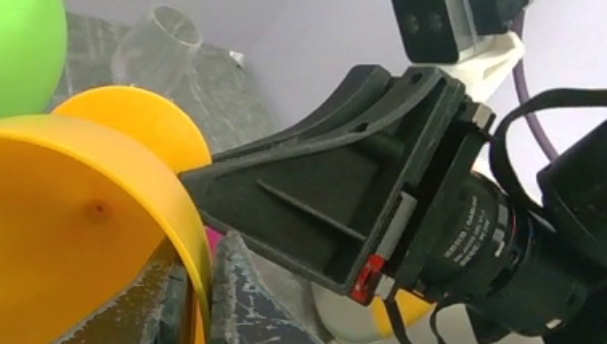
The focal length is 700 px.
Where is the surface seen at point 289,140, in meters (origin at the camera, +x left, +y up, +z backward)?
(0.006, 0.013, -0.291)

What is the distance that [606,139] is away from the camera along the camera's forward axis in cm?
31.2

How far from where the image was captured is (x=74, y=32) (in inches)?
33.65

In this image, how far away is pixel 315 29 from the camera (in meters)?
1.09

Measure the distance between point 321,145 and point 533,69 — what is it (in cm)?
68.8

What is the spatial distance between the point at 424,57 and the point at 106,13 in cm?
69.2

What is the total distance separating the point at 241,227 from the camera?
0.27m

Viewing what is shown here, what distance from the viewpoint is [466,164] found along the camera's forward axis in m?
0.29

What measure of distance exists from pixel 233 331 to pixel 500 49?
261 millimetres

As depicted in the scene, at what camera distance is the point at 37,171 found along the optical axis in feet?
0.52

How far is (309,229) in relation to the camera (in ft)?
0.92

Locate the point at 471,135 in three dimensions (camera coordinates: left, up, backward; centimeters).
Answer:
(-6.7, 1.5, -28.8)

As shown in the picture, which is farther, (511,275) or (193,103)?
(193,103)

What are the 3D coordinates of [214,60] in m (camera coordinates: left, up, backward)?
(0.140, 0.174, -1.069)

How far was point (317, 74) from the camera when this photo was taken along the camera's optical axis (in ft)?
3.56

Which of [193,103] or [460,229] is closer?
[460,229]

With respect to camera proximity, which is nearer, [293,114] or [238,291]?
[238,291]

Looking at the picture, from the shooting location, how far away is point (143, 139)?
0.869 feet

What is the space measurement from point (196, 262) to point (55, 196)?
0.216 feet

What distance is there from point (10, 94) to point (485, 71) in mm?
236

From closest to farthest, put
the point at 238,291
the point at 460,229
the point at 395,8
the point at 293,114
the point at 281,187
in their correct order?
the point at 238,291, the point at 281,187, the point at 460,229, the point at 395,8, the point at 293,114

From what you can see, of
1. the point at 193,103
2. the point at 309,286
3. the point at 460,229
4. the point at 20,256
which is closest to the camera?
the point at 20,256

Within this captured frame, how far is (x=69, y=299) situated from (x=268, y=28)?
100.8 cm
